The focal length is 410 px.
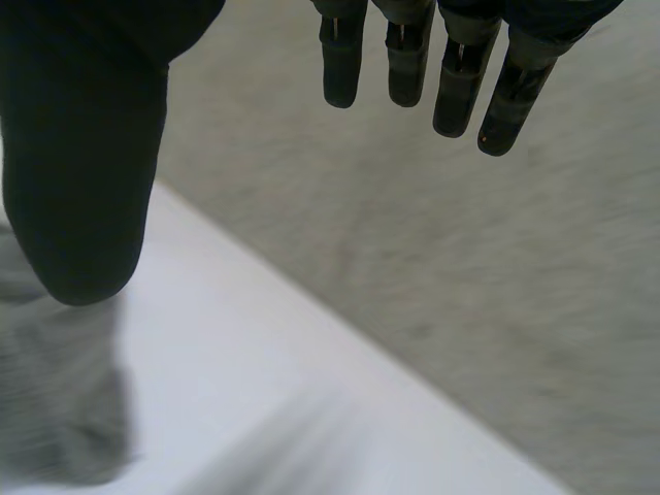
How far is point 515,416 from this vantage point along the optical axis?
0.629 meters

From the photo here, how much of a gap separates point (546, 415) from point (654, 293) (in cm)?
23.2

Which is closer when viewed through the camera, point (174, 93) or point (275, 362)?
point (275, 362)

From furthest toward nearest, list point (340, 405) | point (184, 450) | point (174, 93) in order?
point (174, 93) → point (340, 405) → point (184, 450)

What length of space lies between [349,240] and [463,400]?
0.325m

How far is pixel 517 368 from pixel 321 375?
0.304 m

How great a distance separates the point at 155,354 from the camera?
45.9 cm

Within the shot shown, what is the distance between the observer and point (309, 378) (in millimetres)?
568

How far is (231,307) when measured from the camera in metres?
0.636

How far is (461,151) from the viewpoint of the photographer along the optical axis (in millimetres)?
638

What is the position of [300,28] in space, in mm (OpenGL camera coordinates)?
(-46, 390, -730)

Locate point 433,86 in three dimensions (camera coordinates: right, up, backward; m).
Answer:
(0.171, 0.251, -0.644)

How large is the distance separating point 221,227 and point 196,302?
25.6cm

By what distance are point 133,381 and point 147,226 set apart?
38.9cm

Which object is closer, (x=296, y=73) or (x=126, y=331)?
(x=126, y=331)

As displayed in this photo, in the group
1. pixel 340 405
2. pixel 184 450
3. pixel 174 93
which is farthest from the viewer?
pixel 174 93

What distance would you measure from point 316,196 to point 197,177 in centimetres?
27.2

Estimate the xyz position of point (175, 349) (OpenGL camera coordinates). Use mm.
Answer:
(-181, -126, -486)

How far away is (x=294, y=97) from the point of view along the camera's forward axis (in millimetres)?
743

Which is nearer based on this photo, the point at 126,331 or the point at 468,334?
the point at 126,331

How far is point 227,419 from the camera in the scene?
42.7 cm

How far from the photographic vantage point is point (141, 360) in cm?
44.2

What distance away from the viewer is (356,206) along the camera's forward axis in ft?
2.332
